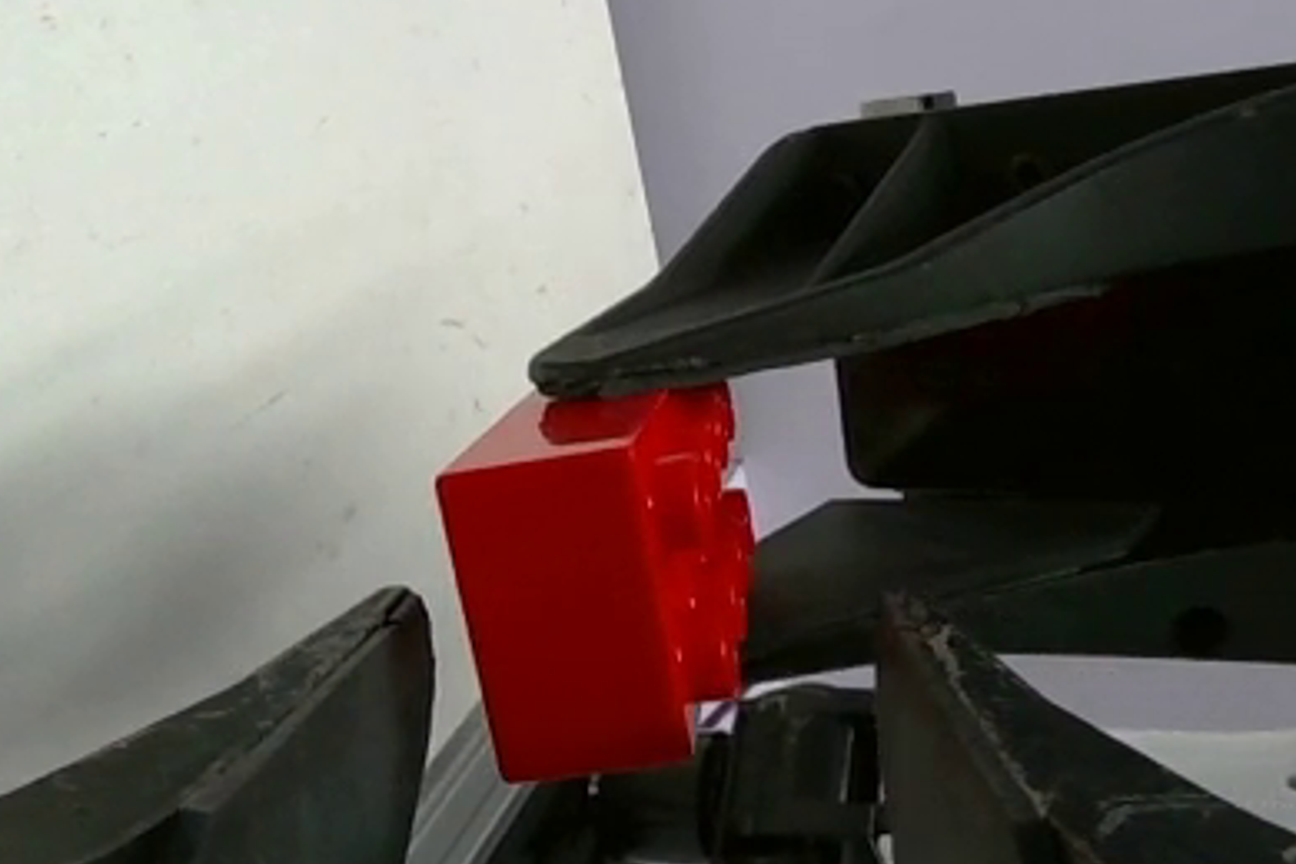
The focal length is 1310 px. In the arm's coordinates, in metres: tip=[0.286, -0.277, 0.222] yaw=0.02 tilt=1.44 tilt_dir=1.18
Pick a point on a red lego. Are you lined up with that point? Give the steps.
Red lego: at (599, 543)
Where the gripper would land if lowered vertically: (649, 621)
Error right in the image ≈ -0.031 m
Error up in the image ≈ 0.003 m
Image right, in the arm's axes = (cos(yaw), sin(yaw)) = (cos(0.02), sin(0.02)) = (1.000, 0.020)
Image up, in the arm's axes = (-sin(yaw), cos(yaw)) = (-0.020, 1.000)
Move = error right × image right + error up × image up = -0.031 × (1.000, 0.020) + 0.003 × (-0.020, 1.000) = (-0.031, 0.002) m
Target = tip + move = (0.286, -0.277) + (-0.031, 0.002) = (0.255, -0.275) m
Distance to move = √((-0.031)² + 0.002²) = 0.031 m
Lined up (within 0.02 m)? 0.031 ≥ 0.02, so no
